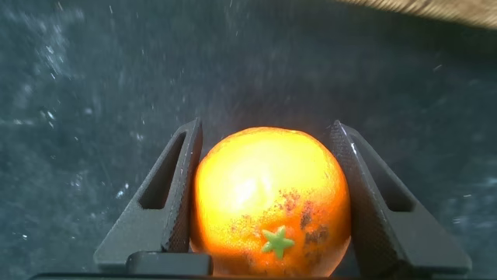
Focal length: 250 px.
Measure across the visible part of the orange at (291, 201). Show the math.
Real span ≈ 6.1 cm
Edge pixels: (193, 201), (349, 201)
Apparent span = 349 − 193 = 156 px
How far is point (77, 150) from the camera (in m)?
0.163
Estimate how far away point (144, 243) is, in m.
0.073
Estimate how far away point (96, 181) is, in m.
0.163
